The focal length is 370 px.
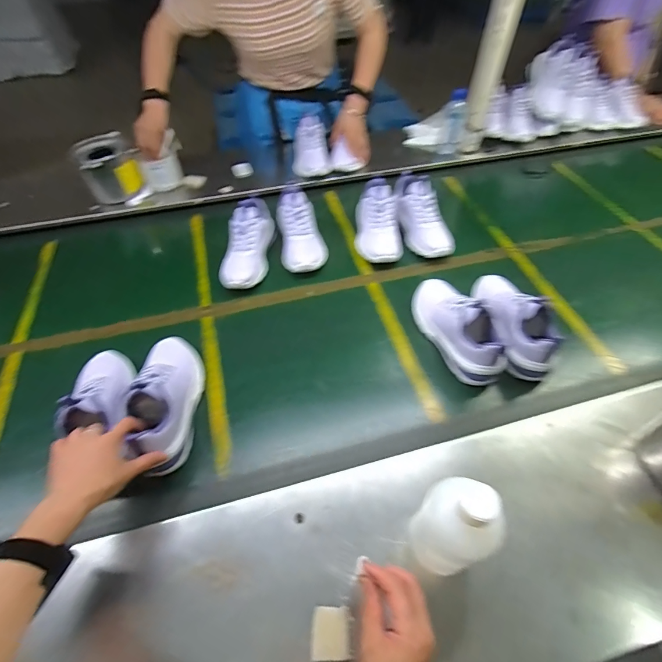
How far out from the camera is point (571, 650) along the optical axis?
0.415 m

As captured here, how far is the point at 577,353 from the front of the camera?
70.5 centimetres

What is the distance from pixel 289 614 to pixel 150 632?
0.155 meters

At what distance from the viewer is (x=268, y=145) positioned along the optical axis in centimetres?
116.9

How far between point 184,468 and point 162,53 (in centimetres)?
98.1

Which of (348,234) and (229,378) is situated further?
(348,234)

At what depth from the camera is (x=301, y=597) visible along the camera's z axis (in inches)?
17.62

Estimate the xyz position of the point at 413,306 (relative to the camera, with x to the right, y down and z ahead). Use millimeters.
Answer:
(164, -49, 738)

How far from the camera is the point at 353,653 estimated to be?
0.392 m

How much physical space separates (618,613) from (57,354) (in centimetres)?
90.9

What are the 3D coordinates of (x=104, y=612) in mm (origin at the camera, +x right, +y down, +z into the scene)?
(-263, 327, 429)

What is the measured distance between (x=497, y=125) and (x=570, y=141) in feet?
0.905

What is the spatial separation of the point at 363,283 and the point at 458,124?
620mm

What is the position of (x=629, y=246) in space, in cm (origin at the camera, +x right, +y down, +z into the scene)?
(72.2, -20.4, 89.4)

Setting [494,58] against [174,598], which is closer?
[174,598]

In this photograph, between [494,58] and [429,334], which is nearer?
[429,334]

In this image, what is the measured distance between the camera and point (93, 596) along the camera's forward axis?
0.445 m

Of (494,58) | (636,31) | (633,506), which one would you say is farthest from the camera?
(636,31)

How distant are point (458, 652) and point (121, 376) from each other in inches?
22.87

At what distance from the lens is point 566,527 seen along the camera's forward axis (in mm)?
480

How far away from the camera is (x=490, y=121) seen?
1.086 metres

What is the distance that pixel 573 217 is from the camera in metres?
1.083

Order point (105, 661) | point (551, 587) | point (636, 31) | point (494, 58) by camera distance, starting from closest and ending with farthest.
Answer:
point (105, 661) → point (551, 587) → point (494, 58) → point (636, 31)
